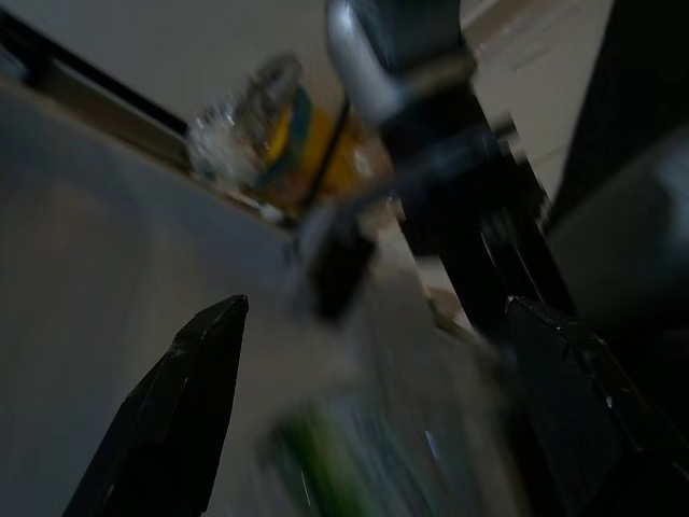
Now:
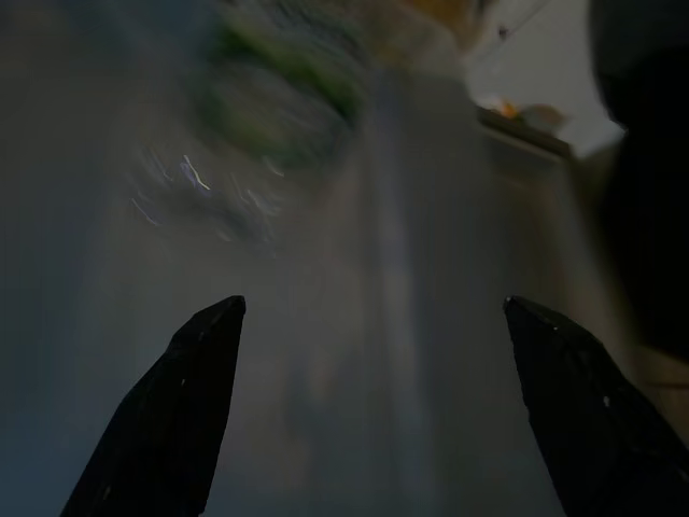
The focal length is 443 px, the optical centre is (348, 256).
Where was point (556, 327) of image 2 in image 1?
on the gripper
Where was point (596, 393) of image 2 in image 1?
on the gripper
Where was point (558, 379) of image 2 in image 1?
on the gripper
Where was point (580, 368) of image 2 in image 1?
on the gripper
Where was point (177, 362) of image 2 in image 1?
on the gripper
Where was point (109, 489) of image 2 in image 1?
on the gripper
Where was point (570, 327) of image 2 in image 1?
on the gripper
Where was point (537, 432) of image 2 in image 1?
on the gripper
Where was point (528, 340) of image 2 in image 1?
on the gripper
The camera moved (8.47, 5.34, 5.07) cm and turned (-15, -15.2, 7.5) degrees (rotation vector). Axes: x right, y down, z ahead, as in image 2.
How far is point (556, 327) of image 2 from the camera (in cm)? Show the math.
Same point in image 1: it moves with the camera, so can't triangulate
Depth by eye ≈ 8.5 cm
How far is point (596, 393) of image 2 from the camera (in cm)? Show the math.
Same point in image 1: it moves with the camera, so can't triangulate
Depth by eye ≈ 7.2 cm
